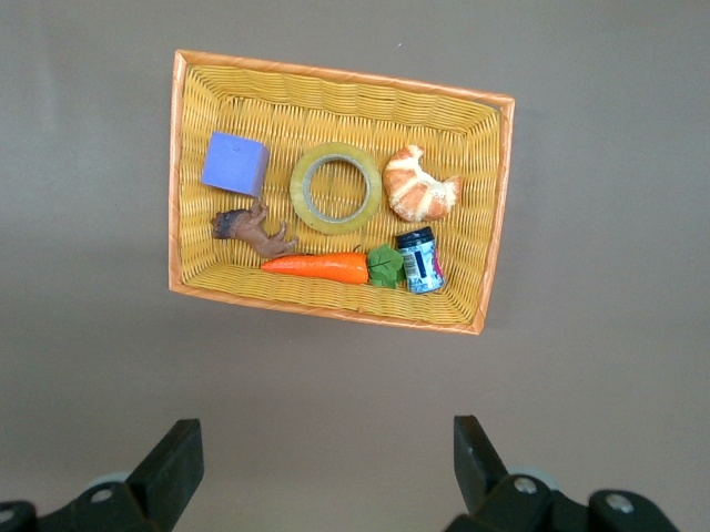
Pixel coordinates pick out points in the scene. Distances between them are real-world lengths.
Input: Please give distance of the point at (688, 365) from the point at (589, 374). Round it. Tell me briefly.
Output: It comes to 5 inches.
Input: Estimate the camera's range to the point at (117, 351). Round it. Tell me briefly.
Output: 23 inches.
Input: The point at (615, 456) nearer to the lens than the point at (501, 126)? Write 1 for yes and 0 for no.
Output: 0
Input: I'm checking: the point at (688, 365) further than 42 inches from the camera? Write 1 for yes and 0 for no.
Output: 0
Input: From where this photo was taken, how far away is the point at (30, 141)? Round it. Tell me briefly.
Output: Somewhere near 22 inches.
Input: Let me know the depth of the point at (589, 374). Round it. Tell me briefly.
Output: Its depth is about 24 inches.
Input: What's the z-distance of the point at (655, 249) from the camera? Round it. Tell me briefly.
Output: It's roughly 23 inches from the lens.
